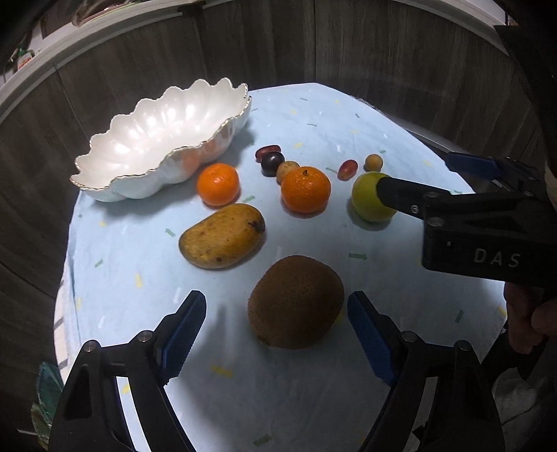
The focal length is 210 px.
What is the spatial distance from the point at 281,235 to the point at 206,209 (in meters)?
0.086

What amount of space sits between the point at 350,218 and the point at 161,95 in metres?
0.616

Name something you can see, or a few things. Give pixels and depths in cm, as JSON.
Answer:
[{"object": "white scalloped bowl", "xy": [159, 139], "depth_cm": 30.8}, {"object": "brown kiwi", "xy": [296, 301], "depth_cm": 11.5}, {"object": "mango", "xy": [222, 240], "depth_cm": 15.8}]

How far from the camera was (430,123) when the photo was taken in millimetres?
360

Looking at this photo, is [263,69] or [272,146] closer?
[272,146]

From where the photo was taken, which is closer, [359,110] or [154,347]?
[154,347]

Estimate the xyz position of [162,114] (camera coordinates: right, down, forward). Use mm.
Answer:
(-215, -230, 315)

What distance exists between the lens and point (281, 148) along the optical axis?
26.6 cm

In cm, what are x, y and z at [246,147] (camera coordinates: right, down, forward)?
(-3.9, -12.1, 27.3)

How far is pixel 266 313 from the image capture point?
0.384ft

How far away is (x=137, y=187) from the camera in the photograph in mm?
178

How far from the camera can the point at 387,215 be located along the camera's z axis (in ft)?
0.554

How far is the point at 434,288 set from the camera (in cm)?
14.9

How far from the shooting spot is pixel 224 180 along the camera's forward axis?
7.81 inches

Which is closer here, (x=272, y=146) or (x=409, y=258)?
(x=409, y=258)

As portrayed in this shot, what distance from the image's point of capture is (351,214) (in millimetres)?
200

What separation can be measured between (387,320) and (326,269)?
0.056 m

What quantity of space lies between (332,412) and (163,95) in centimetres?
51.0
